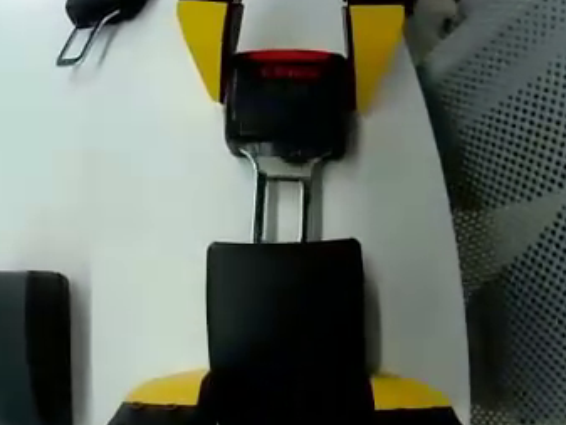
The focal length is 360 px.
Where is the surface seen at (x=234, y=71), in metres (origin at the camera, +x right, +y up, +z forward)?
(-0.021, 0.059, 0.141)

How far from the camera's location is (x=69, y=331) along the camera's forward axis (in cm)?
12.7

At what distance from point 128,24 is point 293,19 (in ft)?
0.323

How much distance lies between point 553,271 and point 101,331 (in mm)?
190

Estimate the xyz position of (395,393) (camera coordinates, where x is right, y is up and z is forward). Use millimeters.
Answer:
(32, -53, 90)

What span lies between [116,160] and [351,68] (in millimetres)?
113

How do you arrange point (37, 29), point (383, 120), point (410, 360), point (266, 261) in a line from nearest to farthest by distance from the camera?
1. point (266, 261)
2. point (410, 360)
3. point (383, 120)
4. point (37, 29)

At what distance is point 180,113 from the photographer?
6.21 inches

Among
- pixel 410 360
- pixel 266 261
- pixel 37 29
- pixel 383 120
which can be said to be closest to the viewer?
pixel 266 261

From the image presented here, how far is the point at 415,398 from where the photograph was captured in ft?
0.283

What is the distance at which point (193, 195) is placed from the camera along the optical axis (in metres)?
0.146

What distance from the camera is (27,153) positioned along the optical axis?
0.155 meters

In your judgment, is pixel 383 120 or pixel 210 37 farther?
pixel 383 120

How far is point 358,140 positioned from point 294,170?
3.2cm

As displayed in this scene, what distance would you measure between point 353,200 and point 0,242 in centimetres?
17.6

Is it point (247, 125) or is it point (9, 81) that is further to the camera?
point (9, 81)

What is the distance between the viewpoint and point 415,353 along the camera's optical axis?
0.127m

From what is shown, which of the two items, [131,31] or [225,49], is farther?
[131,31]

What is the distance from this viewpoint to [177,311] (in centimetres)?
13.3

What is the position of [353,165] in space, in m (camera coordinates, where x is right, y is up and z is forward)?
(0.030, 0.020, 0.149)

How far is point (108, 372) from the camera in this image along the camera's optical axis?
0.414 ft

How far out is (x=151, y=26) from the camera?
0.175 metres

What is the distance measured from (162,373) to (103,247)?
0.059 m
